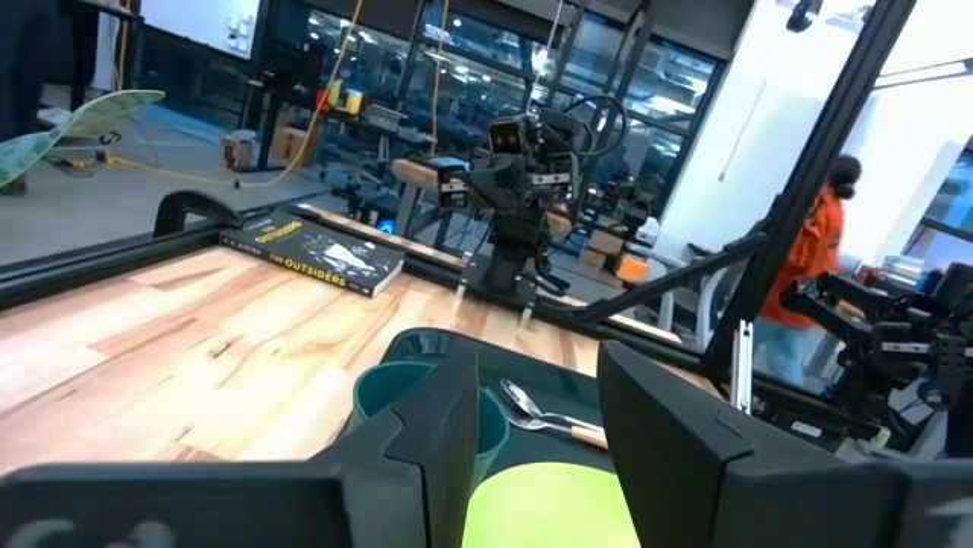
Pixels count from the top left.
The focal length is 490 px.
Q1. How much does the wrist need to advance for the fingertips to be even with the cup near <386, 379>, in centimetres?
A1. 14.3 centimetres

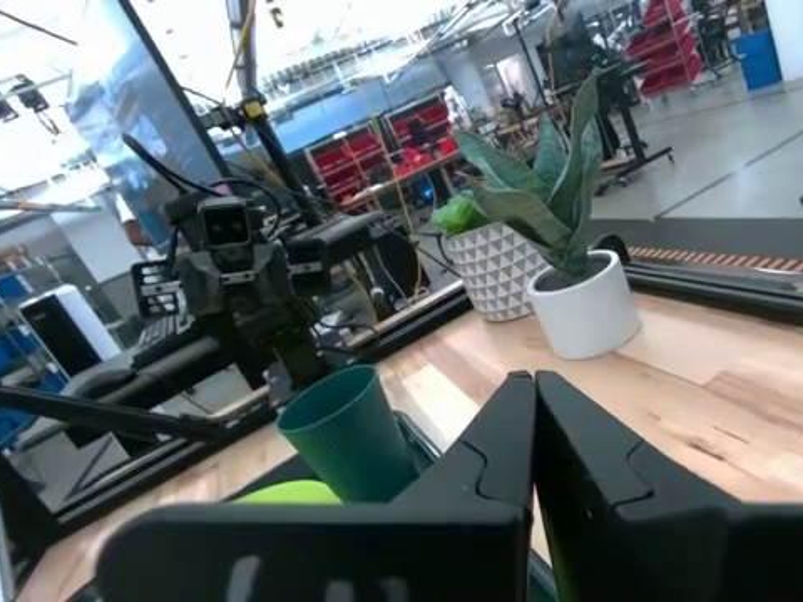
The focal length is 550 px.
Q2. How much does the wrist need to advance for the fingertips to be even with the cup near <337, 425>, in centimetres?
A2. 20.3 centimetres

